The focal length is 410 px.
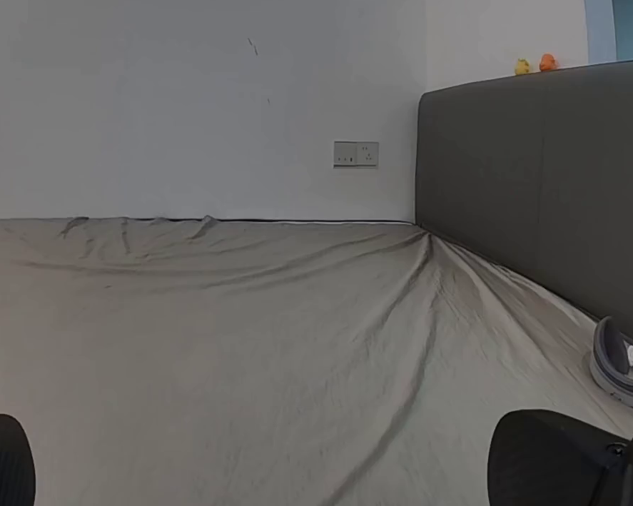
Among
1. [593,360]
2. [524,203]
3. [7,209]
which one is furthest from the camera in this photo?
[7,209]

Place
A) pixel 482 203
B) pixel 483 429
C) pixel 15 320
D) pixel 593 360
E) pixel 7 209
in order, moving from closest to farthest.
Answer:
1. pixel 483 429
2. pixel 593 360
3. pixel 15 320
4. pixel 482 203
5. pixel 7 209

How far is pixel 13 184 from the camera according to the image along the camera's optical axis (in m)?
1.255

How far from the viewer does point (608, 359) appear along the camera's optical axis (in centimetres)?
49.1

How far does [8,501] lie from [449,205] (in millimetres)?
1331

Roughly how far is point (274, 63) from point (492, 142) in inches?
31.51

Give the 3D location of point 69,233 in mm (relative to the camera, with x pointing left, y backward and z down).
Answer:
(799, -1151, -54)

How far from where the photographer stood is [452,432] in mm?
438

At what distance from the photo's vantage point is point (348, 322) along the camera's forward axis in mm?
707

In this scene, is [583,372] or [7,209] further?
[7,209]

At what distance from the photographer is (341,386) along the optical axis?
52.6 cm

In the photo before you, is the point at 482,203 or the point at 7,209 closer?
the point at 482,203

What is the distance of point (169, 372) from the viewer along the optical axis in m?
0.522

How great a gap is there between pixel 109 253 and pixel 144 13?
0.890 metres

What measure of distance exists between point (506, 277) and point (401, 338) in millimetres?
436

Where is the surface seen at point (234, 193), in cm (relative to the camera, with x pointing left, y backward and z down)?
(29.7, -143.9, -21.8)

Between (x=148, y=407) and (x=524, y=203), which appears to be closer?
(x=148, y=407)

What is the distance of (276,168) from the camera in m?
1.443

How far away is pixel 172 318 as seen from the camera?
2.226 ft

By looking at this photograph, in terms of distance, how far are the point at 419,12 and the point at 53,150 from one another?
151.0 centimetres

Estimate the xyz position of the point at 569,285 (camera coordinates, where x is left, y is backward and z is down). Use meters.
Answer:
(-0.534, -0.756, 0.074)

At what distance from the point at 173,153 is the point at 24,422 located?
1152mm

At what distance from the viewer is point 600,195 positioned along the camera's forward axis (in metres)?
0.656
